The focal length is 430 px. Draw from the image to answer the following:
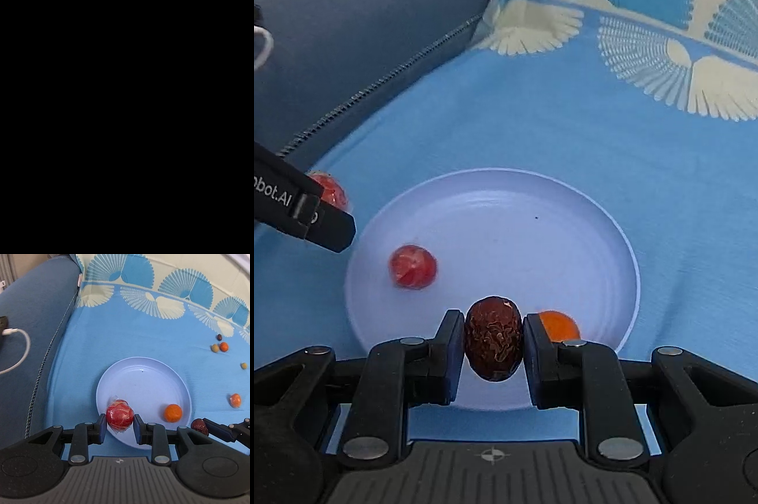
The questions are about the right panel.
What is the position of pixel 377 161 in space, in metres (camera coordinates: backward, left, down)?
(-0.377, 0.118, -0.081)

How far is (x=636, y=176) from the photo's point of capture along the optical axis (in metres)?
0.380

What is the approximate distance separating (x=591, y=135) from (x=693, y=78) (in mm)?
202

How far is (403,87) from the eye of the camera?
455 mm

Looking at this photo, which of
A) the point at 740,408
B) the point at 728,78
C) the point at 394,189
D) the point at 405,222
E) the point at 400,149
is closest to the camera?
the point at 740,408

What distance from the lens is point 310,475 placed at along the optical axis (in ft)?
0.163

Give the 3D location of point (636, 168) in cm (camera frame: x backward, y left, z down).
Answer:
(-38.7, -12.2, -7.7)

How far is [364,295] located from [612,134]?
0.289 meters

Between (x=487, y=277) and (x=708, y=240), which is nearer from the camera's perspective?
(x=487, y=277)

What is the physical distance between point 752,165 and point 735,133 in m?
0.053

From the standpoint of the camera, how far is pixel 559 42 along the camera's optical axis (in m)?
0.543

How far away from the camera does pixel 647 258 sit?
321 millimetres

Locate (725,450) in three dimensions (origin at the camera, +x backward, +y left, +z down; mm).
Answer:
(-55, -33, 31)

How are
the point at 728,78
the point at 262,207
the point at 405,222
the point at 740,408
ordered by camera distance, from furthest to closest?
the point at 728,78 → the point at 405,222 → the point at 262,207 → the point at 740,408

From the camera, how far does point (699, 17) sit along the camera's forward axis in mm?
481

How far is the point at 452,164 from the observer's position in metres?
0.386

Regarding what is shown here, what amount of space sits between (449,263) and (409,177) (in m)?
0.106

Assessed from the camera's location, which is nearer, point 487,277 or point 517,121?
point 487,277

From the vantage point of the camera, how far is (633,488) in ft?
0.166

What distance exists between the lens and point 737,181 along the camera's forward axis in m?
0.374

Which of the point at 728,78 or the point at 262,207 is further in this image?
the point at 728,78

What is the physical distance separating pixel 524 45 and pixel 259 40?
36.6 cm

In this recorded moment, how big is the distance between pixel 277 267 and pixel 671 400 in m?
0.308
